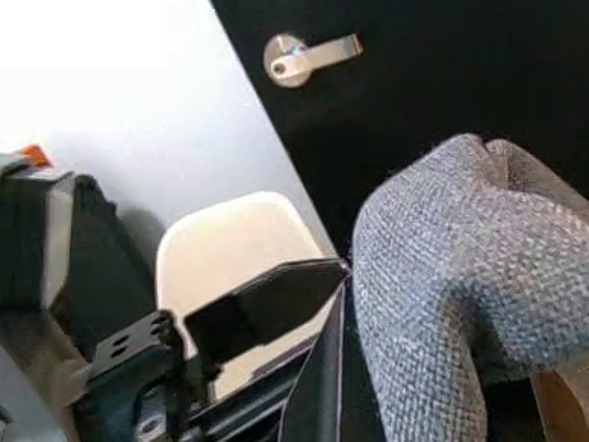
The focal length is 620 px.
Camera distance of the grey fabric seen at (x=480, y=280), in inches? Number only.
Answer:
2.5
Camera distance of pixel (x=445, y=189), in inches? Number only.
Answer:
3.1
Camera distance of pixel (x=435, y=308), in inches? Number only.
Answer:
2.6
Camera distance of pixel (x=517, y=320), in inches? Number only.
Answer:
2.5
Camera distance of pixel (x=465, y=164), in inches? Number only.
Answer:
3.3
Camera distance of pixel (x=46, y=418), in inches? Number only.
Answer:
7.0
